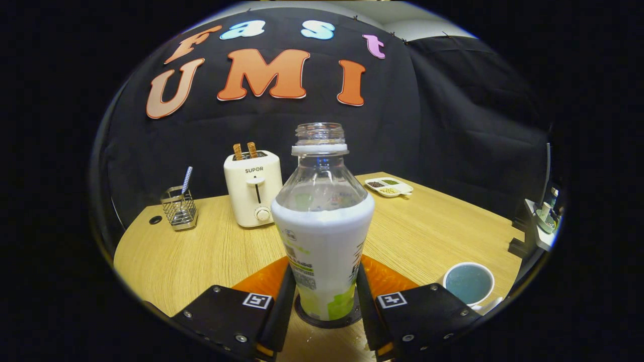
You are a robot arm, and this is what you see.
How far from the camera would you say the uncapped bottle at (322, 236) is?
0.073 m
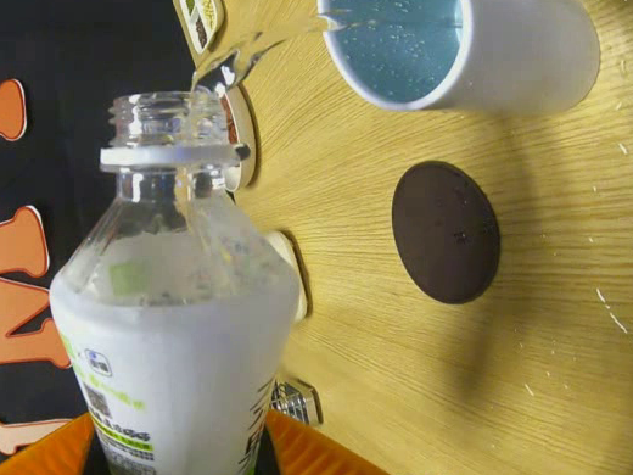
How far from the camera would you say point (303, 283) is?
0.444 m
